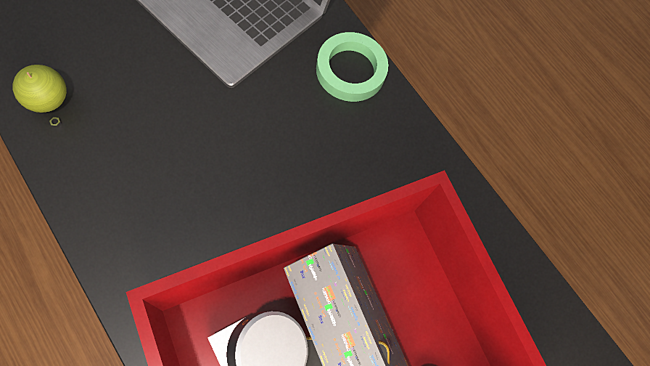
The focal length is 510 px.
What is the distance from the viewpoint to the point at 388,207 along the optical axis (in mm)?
643

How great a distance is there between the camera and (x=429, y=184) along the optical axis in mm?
636

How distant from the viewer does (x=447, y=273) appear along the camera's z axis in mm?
711

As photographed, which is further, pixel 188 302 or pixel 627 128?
pixel 627 128

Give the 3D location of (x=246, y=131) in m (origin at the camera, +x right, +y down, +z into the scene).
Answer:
(-0.117, -0.076, 0.765)

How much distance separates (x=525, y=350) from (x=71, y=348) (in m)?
1.285

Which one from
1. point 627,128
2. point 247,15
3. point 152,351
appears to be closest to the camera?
point 152,351

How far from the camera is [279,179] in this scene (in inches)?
29.31

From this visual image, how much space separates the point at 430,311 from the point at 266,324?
0.846ft

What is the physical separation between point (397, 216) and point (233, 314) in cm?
26.2

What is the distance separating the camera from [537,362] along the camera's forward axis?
1.891 feet

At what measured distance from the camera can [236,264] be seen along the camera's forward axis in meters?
0.587

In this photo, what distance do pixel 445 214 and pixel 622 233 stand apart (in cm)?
137.7

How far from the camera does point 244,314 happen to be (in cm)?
67.2

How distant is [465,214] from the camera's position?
62.8cm

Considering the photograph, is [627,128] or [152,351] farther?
[627,128]

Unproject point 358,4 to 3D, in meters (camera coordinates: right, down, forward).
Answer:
(0.125, -0.672, 1.934)

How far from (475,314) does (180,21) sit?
0.614 metres

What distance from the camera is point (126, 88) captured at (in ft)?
2.516

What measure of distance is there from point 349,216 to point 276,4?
0.413 m

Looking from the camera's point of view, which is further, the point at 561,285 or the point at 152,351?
the point at 561,285

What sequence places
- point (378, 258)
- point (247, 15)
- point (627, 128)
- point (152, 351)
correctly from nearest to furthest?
point (152, 351) → point (378, 258) → point (247, 15) → point (627, 128)

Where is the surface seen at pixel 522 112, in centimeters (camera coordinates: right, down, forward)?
(71.3, -25.3, 185.0)
